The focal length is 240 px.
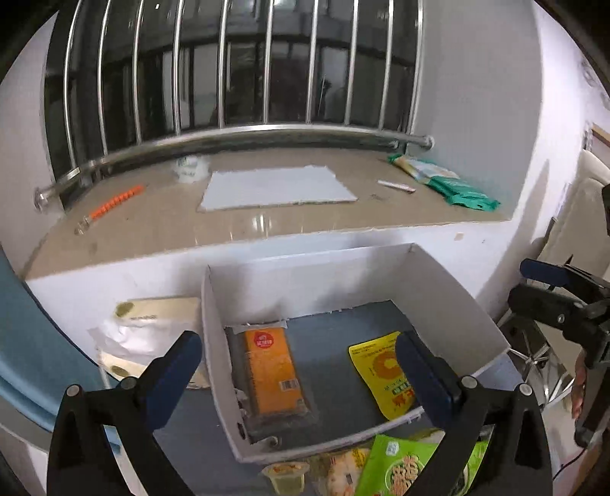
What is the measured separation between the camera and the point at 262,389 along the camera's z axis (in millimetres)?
247

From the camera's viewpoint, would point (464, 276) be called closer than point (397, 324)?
No

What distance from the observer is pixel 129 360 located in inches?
6.96

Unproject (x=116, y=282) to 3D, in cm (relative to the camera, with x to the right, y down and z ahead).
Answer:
(-26.3, 2.6, 25.9)

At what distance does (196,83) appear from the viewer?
1.488ft

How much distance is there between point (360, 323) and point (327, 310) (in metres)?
0.06

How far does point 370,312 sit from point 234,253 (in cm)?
22.2

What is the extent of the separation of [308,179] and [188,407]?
0.45 metres

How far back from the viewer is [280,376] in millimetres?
262

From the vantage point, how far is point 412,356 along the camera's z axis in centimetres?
8.7

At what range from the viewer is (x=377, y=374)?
0.865 feet

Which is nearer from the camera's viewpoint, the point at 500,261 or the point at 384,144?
the point at 500,261

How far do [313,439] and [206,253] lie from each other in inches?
10.05

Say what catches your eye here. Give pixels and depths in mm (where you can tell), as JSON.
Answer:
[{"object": "white open box", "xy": [214, 343]}, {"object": "small jelly cup", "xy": [284, 475]}, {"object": "yellow snack bag", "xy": [385, 376], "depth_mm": 258}, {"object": "white bag", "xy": [153, 324], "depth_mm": 216}, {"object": "orange flying-cake packet", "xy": [273, 374], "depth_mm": 263}, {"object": "green packet", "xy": [404, 469]}]

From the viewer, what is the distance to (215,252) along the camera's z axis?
283 mm

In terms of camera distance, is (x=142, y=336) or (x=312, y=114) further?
(x=312, y=114)

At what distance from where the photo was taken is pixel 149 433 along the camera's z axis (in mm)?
43

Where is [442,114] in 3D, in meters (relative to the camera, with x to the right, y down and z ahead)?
(0.507, -0.533, 0.595)
